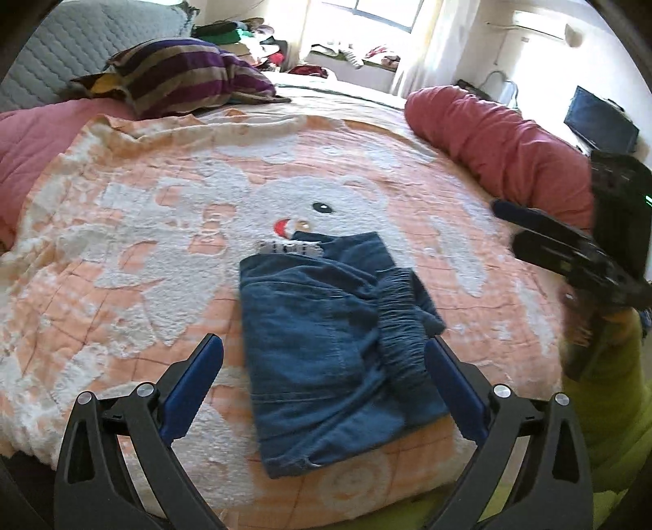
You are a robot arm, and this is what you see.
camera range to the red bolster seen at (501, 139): 0.511 m
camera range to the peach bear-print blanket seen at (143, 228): 0.274 m
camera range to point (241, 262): 0.239 m
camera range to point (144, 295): 0.216 m
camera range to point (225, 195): 0.352 m
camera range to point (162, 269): 0.244 m
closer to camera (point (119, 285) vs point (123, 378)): point (123, 378)
